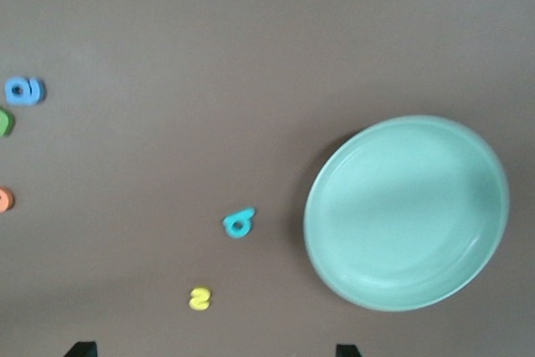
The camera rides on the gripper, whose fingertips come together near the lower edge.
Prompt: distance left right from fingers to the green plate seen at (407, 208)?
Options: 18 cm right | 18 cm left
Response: 18 cm right

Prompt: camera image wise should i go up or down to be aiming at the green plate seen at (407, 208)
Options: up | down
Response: up

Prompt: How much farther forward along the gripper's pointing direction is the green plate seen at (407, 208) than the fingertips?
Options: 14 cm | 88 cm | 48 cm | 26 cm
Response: 26 cm

